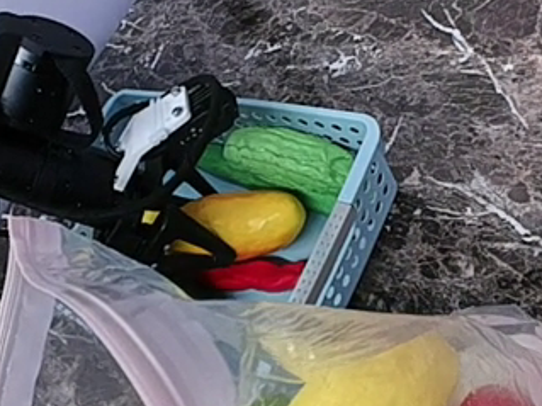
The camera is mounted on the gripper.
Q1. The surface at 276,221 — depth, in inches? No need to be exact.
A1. approximately 17 in

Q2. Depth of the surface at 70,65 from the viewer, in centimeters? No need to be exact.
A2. approximately 33 cm

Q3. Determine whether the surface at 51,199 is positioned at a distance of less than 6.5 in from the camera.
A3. no

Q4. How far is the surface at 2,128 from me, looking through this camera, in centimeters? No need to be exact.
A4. approximately 35 cm

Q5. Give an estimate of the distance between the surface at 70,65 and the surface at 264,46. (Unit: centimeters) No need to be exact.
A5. approximately 31 cm

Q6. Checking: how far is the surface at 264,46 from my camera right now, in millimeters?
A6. approximately 604 mm

